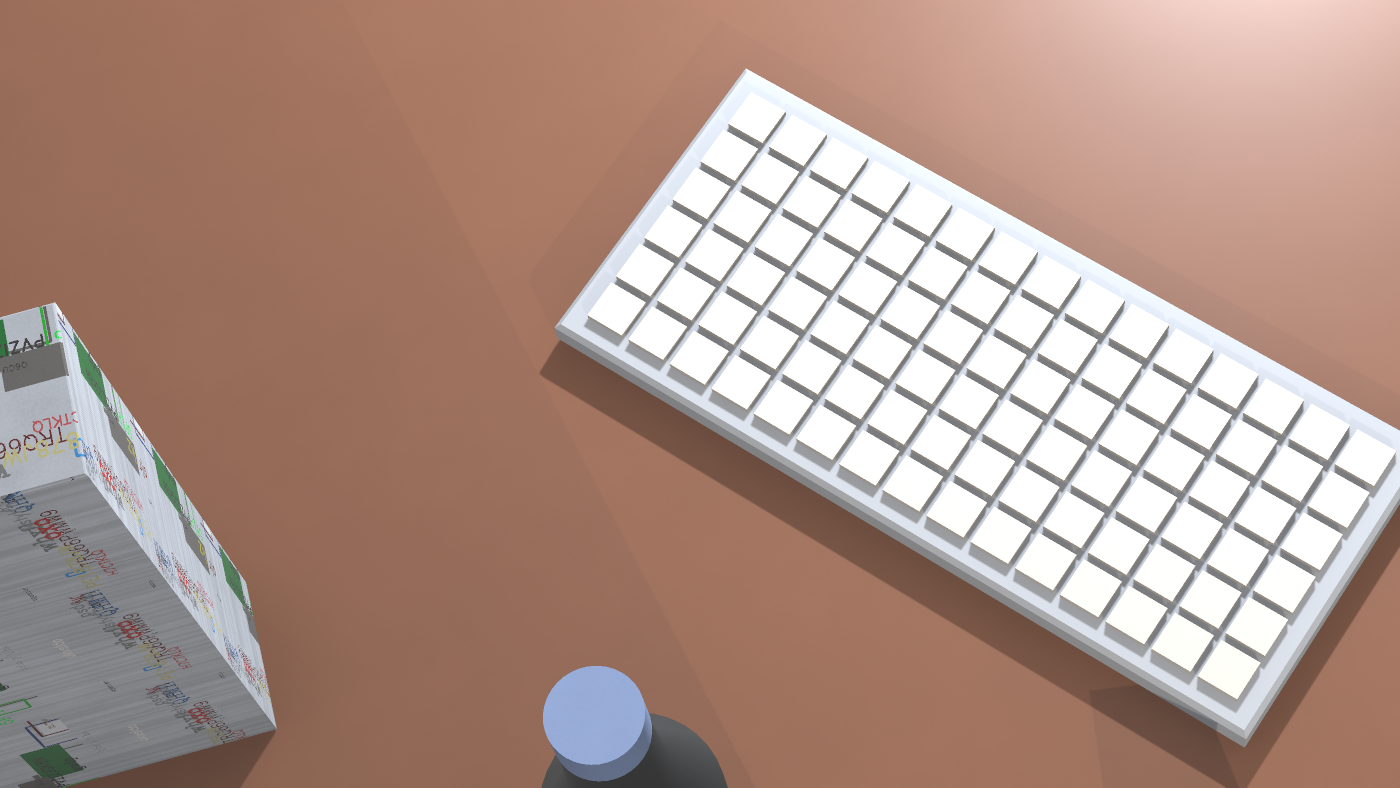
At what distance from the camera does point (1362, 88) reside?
126.8cm

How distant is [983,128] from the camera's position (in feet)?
4.195

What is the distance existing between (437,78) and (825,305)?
191 millimetres

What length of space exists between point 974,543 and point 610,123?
23.3cm

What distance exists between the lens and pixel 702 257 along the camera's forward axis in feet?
4.103

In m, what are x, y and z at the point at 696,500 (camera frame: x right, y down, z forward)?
(-0.001, 0.040, 1.231)

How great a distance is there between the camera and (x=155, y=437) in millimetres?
1264

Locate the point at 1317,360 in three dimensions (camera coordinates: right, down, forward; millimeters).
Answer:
(229, -12, 1227)

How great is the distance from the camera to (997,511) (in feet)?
3.932

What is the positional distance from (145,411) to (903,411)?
0.959 feet

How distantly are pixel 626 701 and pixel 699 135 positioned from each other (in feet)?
1.208

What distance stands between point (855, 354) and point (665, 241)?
0.087 m

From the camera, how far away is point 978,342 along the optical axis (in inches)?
48.37

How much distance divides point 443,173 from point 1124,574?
0.315 metres

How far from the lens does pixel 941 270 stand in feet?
4.062

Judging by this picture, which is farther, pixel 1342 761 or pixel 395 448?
pixel 395 448

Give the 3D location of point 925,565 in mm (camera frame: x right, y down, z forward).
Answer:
(83, 63, 1211)

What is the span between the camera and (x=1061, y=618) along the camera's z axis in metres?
1.183

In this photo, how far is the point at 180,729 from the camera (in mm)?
1188
